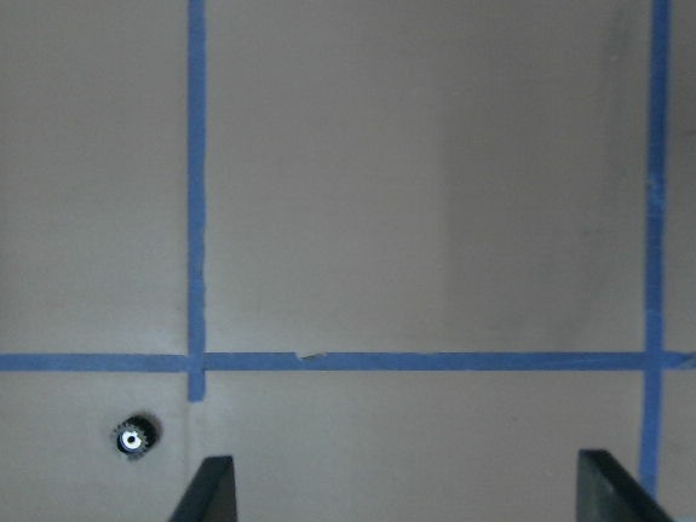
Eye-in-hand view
How wide is the small black toothed bearing gear, so I know how far to open the claw in centimetres? Leave out the unit.
=> 2.3
What's the camera depth reading for the small black toothed bearing gear in centimetres? Leave out the unit.
=> 30.5
